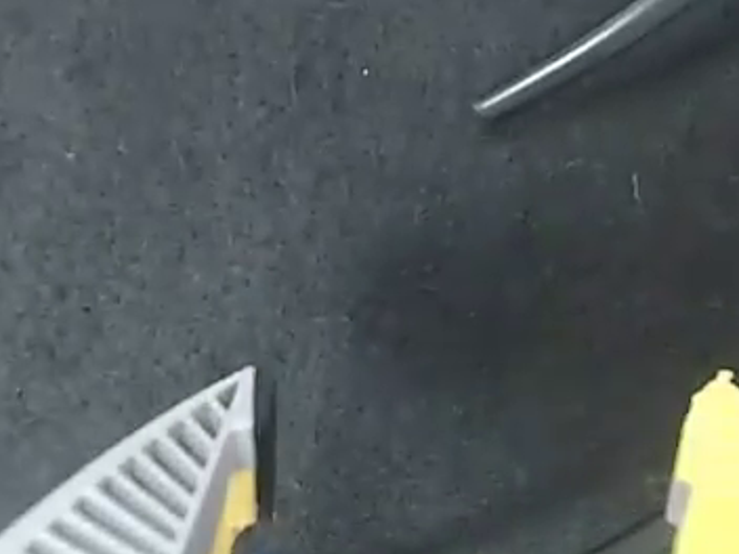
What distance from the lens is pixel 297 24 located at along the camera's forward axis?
5.64 inches

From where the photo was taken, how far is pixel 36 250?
149 millimetres

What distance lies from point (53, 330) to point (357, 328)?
1.93 inches

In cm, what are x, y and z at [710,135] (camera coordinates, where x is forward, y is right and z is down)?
(14.9, 5.2, -2.2)

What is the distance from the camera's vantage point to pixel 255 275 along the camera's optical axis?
151mm

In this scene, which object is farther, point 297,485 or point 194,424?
point 297,485

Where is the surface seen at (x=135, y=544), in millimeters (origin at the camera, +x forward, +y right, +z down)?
(95, -23, 27)

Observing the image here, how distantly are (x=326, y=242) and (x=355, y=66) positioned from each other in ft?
0.091

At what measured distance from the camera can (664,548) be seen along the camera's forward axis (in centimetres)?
16.1

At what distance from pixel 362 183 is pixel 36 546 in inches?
2.99

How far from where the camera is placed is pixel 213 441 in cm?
11.2

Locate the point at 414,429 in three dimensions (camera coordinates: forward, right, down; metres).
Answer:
(0.157, 0.007, 0.025)

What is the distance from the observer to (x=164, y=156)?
0.147m

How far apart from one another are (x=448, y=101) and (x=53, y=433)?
83 mm

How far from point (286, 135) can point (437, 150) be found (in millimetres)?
24

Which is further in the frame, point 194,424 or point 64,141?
point 64,141

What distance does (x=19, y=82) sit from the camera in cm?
14.4

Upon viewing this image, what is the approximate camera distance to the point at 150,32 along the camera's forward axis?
0.143 m

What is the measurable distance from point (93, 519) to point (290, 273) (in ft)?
0.201

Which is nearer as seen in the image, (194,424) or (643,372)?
(194,424)

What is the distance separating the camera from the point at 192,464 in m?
0.108
